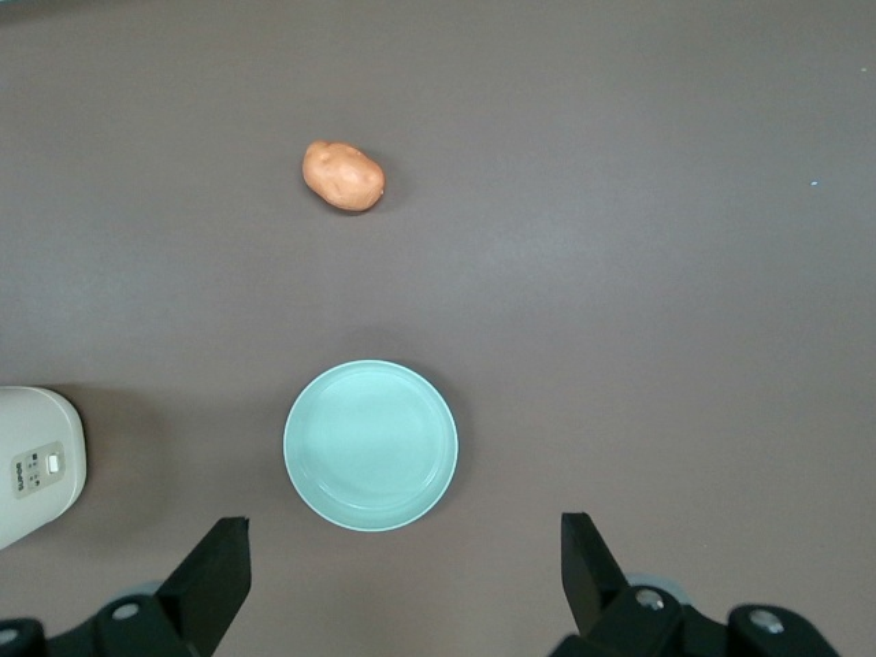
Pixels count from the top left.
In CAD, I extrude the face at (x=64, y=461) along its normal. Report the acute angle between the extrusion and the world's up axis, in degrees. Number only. 86
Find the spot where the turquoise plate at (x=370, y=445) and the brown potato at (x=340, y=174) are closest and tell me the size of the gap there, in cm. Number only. 17
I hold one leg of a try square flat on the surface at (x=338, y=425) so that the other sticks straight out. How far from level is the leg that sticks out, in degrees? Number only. 88
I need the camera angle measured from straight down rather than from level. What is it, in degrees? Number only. 2
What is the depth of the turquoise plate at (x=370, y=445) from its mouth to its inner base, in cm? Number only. 2
